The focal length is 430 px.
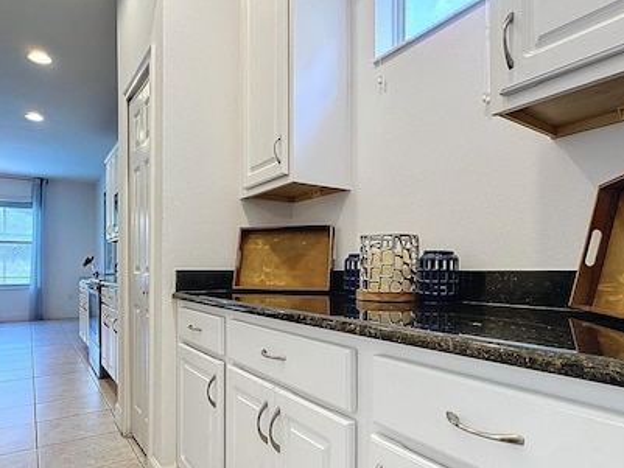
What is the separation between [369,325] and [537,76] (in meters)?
0.64

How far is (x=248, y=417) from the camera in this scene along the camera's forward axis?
121 centimetres

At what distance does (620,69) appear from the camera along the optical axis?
0.82m

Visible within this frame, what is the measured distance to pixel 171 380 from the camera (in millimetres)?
1831

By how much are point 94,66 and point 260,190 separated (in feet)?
9.49

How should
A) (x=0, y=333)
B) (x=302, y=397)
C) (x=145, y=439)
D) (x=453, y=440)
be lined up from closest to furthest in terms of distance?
(x=453, y=440)
(x=302, y=397)
(x=145, y=439)
(x=0, y=333)

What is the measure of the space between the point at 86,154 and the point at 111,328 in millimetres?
4256

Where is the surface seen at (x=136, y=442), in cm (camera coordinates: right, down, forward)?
(-101, 120, 235)

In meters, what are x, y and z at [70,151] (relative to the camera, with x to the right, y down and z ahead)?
(-3.54, -1.18, 6.37)

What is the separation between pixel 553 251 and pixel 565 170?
0.22 metres

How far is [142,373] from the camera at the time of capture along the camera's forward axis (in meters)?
2.26

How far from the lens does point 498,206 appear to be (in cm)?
129

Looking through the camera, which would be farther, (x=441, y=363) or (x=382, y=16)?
(x=382, y=16)

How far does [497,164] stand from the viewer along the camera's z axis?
130 cm

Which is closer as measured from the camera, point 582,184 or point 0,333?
point 582,184

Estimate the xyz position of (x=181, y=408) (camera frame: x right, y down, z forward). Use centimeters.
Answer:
(-55, 74, 173)

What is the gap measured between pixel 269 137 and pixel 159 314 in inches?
36.1

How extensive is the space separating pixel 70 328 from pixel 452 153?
282 inches

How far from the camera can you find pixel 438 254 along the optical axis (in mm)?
1333

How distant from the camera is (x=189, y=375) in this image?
1.66 meters

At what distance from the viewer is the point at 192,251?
1.94 metres

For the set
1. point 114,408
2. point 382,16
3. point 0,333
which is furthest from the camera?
point 0,333

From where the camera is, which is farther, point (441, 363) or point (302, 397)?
point (302, 397)
